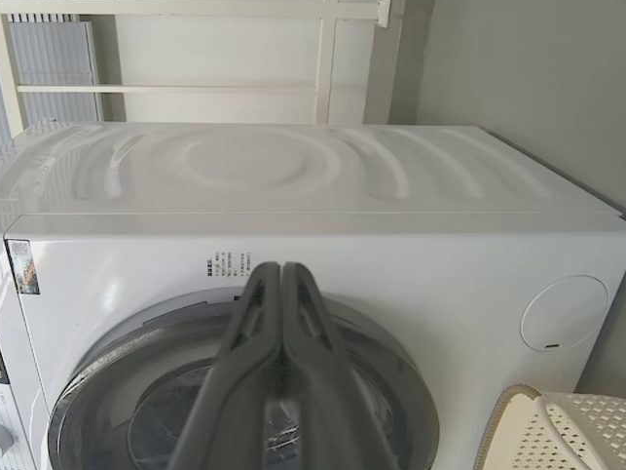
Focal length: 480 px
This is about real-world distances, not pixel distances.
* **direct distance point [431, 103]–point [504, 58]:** 13.1 in
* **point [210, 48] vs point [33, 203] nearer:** point [33, 203]
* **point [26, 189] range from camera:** 19.7 in
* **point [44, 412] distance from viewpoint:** 22.0 in
